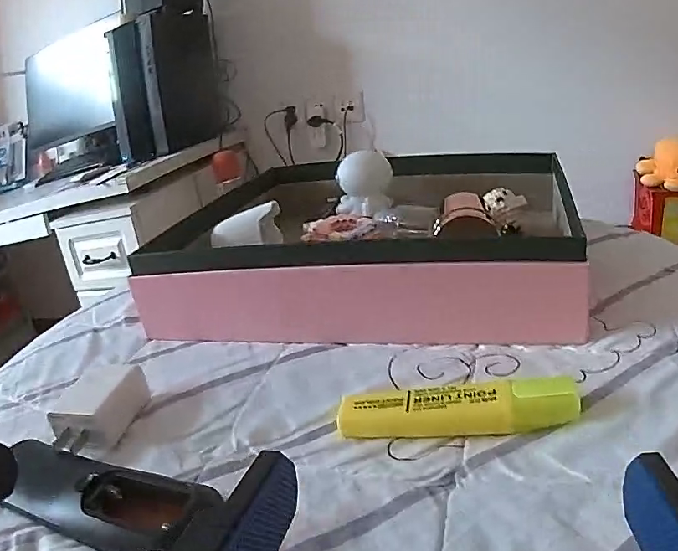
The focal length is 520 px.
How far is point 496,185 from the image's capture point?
1.476 feet

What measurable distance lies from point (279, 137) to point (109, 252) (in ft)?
1.954

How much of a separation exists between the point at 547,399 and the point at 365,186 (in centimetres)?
28.0

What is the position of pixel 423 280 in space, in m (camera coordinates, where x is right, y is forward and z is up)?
(0.043, 0.260, -0.003)

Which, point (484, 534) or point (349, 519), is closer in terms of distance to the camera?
point (484, 534)

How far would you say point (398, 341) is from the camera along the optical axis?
0.278 metres

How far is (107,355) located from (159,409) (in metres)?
0.094

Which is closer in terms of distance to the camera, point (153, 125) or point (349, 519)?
point (349, 519)

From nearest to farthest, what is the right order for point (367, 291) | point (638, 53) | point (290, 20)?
1. point (367, 291)
2. point (638, 53)
3. point (290, 20)

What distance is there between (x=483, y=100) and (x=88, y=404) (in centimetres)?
124.2

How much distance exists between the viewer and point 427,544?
0.153 metres

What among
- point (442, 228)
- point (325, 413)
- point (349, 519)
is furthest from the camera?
point (442, 228)

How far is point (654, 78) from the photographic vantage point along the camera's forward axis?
1072 mm

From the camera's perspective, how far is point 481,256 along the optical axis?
24.6cm

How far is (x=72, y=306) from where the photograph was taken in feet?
6.893

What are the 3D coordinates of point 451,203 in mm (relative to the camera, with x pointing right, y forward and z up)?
(76, 348, 50)

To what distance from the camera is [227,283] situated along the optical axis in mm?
299

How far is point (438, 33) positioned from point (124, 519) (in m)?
1.312

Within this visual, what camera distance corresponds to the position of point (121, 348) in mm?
330

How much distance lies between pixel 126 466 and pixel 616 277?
307 millimetres

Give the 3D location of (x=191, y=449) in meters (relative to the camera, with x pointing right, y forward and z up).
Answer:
(-0.071, 0.223, -0.077)

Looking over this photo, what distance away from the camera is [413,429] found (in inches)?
7.99
